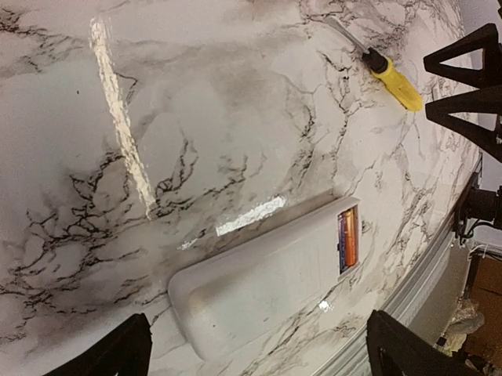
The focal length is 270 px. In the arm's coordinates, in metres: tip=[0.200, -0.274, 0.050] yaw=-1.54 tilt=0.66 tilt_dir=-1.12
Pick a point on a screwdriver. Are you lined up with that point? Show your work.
Screwdriver: at (380, 66)
Going straight down, the gripper lands at: (224, 300)
Gap right in the image ≈ 0.134 m
Gap up in the image ≈ 0.132 m
Image right, in the arm's axes = (cos(yaw), sin(yaw)) = (cos(-1.54), sin(-1.54)) = (0.031, -1.000)
Image up, in the arm's axes = (-sin(yaw), cos(yaw)) = (1.000, 0.031)
Move = gap right × image right + gap up × image up = 0.134 × (0.031, -1.000) + 0.132 × (1.000, 0.031) = (0.136, -0.130) m
Target = tip + move = (0.200, -0.274) + (0.136, -0.130) = (0.336, -0.404) m
Length of the move = √(0.136² + (-0.130)²) = 0.188 m
Lined up (within 0.02 m)? 0.188 ≥ 0.02, so no
